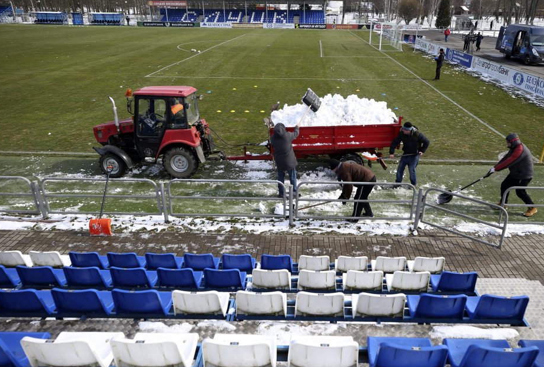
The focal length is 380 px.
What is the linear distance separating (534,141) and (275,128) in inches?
424

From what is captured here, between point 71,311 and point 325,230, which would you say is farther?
point 325,230

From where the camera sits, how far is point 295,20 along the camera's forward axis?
7376cm

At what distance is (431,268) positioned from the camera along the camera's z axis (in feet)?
20.8

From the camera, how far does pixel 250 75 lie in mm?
25698

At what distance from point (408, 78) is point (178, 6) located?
205ft

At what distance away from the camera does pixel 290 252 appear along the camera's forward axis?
7746mm

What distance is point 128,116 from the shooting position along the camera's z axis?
17788 millimetres

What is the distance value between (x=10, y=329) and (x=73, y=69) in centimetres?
2688

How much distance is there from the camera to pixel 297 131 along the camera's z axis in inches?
383

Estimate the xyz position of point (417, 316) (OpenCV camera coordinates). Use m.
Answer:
(1.94, 1.76, 5.12)

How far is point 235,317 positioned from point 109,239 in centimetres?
423

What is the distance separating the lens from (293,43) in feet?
138

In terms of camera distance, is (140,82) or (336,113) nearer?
(336,113)

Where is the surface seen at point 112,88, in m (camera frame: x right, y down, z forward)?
(-9.32, -5.53, 22.49)

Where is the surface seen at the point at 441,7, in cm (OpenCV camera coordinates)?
(2701, -2789, 6082)

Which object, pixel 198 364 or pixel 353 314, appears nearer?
pixel 198 364

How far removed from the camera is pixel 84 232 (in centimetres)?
857

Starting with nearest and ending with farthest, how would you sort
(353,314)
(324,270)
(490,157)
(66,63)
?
(353,314), (324,270), (490,157), (66,63)

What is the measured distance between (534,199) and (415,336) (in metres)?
7.03

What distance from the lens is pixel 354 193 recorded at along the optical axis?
10047 mm

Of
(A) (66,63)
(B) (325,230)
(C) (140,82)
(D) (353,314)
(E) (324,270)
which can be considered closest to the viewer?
(D) (353,314)

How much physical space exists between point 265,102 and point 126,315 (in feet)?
49.8
